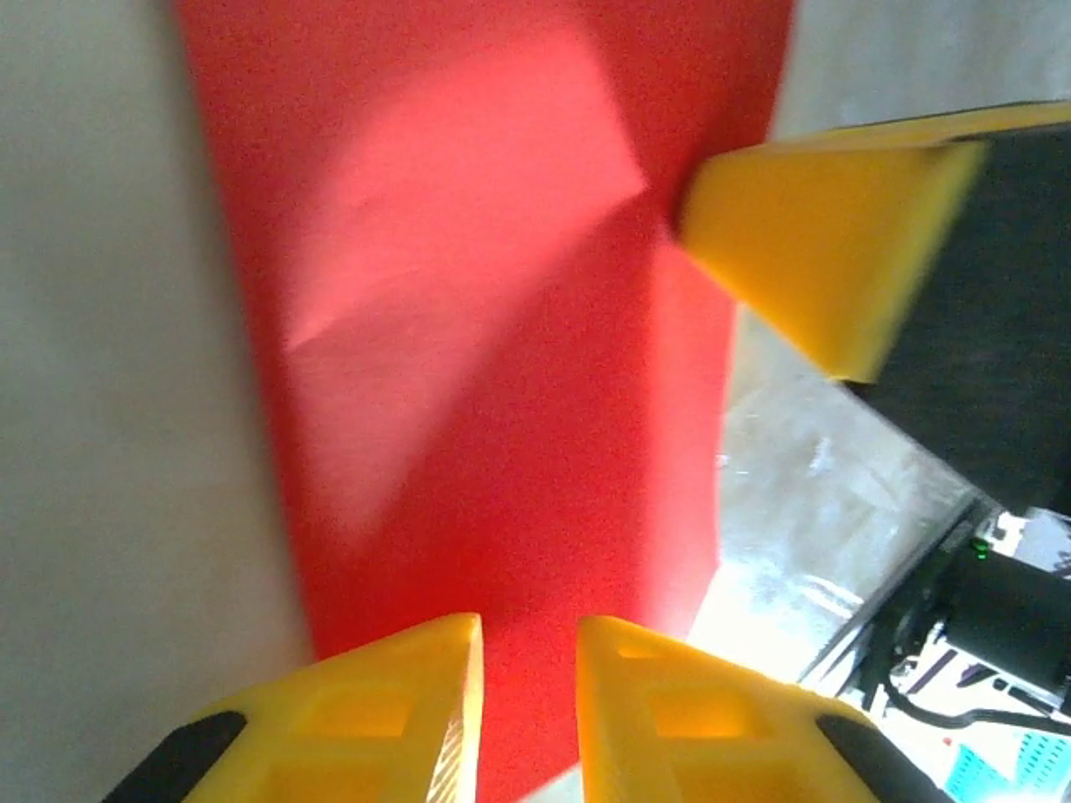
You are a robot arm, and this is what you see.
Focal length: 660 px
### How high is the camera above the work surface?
approx. 6.7 centimetres

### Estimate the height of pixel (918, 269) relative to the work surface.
approx. 3.9 centimetres

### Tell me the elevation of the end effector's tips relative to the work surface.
approx. 1.5 centimetres

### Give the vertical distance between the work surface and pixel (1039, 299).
approx. 5.1 centimetres

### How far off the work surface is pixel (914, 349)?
approx. 4.1 centimetres

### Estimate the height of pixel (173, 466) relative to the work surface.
approx. 0.0 centimetres

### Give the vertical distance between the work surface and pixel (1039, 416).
approx. 5.5 centimetres

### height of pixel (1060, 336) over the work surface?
approx. 5.4 centimetres

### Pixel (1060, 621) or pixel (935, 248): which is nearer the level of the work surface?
pixel (935, 248)

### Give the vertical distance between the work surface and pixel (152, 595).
approx. 0.0 centimetres

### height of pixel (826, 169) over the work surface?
approx. 2.5 centimetres

